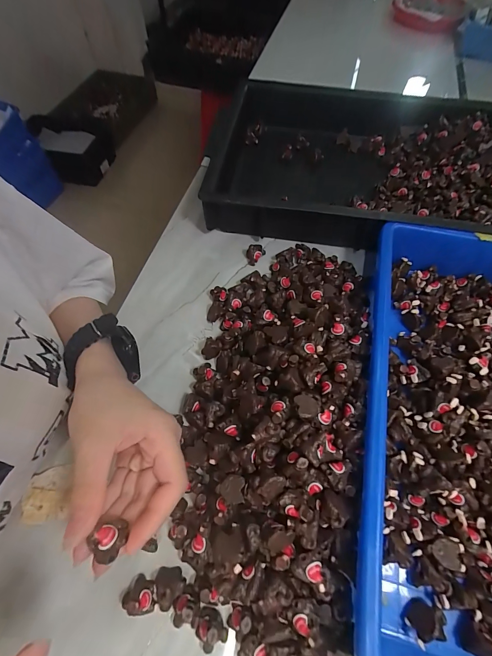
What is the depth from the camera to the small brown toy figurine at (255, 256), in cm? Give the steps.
Edges: (262, 246), (247, 262)
Physical size across the view ≈ 2.7 cm
Size in the image = √((262 − 247)² + (262 − 246)²) = 22 px
Focal length ≈ 300 px
Distance from the camera = focal length × physical size ÷ size in the image = 300 × 2.7 ÷ 22 = 36.8 cm
